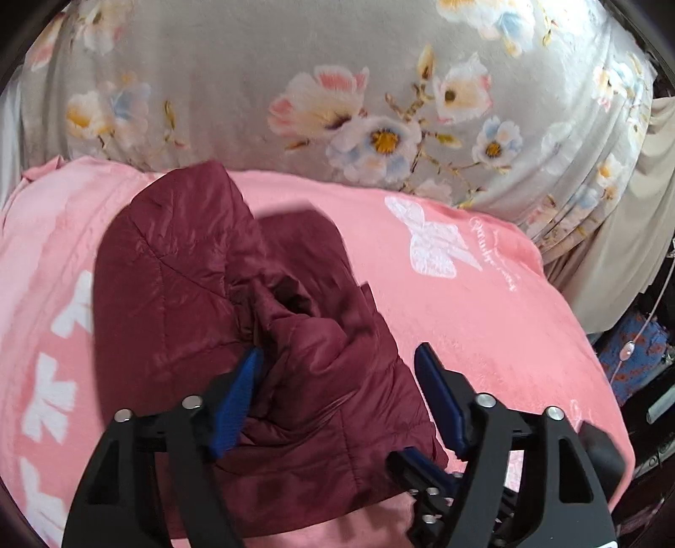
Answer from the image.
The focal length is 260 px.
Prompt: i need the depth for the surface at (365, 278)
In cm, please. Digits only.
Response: 41.5

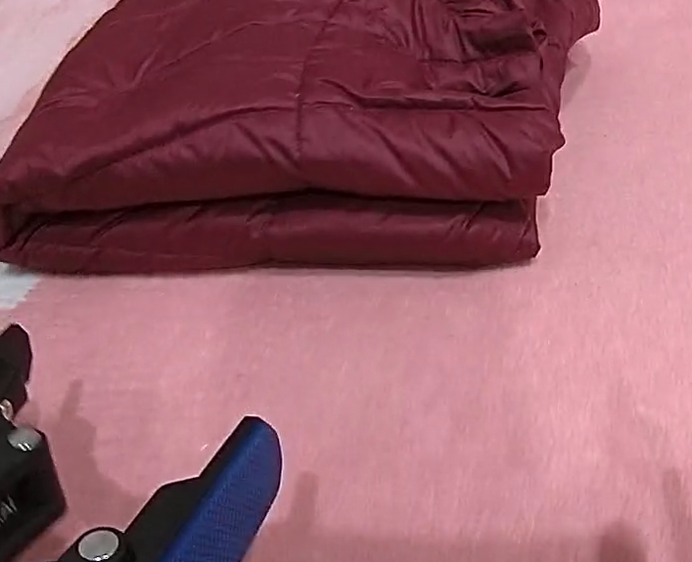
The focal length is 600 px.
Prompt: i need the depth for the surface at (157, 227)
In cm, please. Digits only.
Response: 22.9

